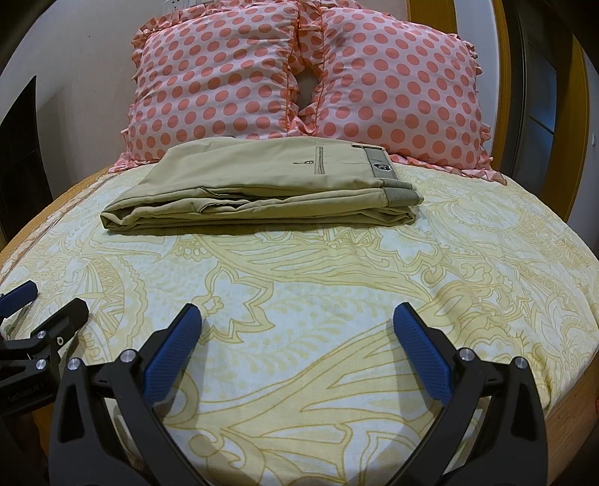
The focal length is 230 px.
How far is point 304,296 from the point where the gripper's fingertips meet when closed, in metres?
0.008

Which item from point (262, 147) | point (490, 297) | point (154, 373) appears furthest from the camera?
point (262, 147)

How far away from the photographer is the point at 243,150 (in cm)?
31.0

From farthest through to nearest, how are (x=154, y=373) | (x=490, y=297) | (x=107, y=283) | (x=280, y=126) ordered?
(x=280, y=126), (x=107, y=283), (x=490, y=297), (x=154, y=373)

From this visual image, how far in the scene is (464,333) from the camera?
9.8cm

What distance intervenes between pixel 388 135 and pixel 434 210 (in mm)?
239

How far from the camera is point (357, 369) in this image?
93 millimetres

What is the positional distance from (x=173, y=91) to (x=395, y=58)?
1.573 ft

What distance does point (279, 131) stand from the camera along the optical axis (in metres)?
0.428

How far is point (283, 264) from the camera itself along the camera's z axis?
0.155 meters

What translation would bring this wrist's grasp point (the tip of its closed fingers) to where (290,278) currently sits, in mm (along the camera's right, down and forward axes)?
(-7, -16, 14)

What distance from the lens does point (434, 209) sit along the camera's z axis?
0.737 feet

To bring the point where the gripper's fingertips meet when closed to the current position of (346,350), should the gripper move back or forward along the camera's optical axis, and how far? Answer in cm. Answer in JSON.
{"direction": "back", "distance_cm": 2.7}

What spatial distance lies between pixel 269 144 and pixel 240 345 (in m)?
0.301

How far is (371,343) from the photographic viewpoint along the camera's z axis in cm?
10.5

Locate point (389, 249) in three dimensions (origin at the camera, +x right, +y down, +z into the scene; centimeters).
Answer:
(6.8, 0.3, 16.5)

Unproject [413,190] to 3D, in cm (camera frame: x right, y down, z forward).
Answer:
(11.0, -5.3, 19.9)

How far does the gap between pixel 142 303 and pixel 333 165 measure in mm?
253

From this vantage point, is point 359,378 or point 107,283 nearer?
point 359,378

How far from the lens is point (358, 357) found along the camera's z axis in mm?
98

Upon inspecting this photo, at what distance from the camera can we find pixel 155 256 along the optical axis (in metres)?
0.161

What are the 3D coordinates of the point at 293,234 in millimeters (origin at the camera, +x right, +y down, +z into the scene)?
(-4, -9, 186)

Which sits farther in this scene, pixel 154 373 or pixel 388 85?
pixel 388 85

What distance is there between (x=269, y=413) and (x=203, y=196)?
17.0 cm

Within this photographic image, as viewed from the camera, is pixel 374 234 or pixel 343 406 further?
pixel 374 234

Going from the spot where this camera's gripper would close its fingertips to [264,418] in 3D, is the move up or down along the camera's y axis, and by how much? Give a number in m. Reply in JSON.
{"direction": "down", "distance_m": 0.035}

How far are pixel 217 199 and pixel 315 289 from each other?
11.4 cm
